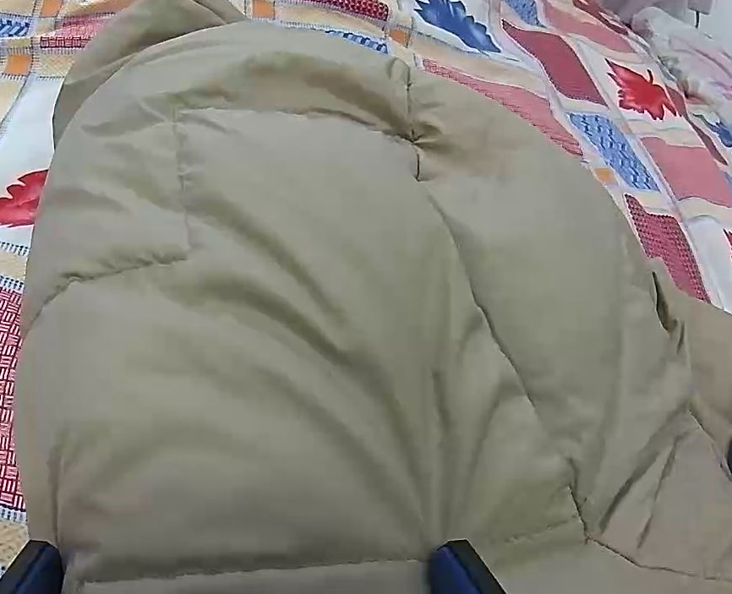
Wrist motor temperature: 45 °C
Is the big puffy tan coat seen at (x=309, y=370) more than 8cm from where the picture was taken? (Y/N)
Y.

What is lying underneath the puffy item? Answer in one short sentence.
A cloth with a patchwork-style leaf print is under it.

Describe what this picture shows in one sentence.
A puffy khaki garment with stitched seams lies spread over a colorful patterned cloth, with two dark gripper tips at the bottom edge.

How far apart, point to point, are the big puffy tan coat seen at (x=309, y=370) and the point at (x=542, y=471)? Report lengths in cm. Roughly is fine. Tell me briefly.
Looks like 6cm.

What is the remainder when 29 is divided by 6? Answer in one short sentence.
The remainder is 5.

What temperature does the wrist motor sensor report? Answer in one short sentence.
The wrist motor temperature is 45 °C.

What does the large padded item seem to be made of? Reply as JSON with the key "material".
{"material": "fabric"}

